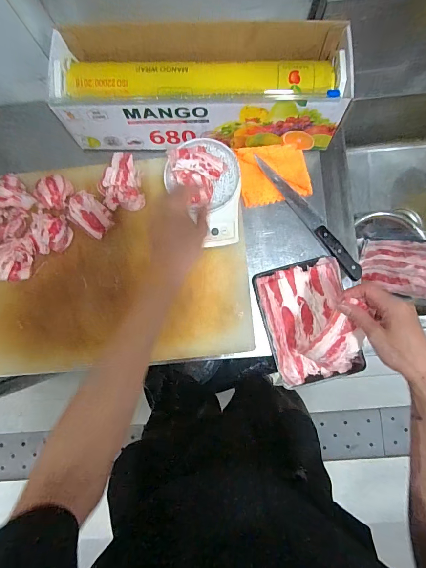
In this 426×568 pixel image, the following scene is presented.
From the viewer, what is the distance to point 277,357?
60.7cm

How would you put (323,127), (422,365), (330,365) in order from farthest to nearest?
(323,127) → (330,365) → (422,365)

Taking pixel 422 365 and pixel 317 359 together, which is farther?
pixel 317 359

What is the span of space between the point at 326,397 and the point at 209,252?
3.388ft

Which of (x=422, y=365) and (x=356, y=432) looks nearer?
(x=422, y=365)

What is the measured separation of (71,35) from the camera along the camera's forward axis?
567mm

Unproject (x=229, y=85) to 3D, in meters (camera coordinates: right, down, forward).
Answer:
(0.029, -0.340, 0.555)

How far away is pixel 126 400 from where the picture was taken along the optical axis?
386mm

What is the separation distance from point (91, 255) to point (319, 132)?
485 mm

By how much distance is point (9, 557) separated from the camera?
0.306 m

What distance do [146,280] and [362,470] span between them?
1043mm

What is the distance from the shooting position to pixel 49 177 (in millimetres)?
614

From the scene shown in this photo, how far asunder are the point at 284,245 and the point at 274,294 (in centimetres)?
10.5

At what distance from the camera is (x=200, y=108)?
54.3 cm

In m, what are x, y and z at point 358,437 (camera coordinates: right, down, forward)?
(0.600, 0.630, 1.332)

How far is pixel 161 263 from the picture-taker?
61.4cm

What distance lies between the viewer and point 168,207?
0.606 m

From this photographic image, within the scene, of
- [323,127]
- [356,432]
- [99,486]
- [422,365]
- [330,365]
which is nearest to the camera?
[99,486]

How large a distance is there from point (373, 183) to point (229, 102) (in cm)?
63.8

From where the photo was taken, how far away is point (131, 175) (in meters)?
0.605

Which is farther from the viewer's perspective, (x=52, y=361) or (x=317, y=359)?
(x=52, y=361)

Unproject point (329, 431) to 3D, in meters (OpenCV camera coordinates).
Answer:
(0.489, 0.619, 1.361)

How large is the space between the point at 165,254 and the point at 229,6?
1.882 ft
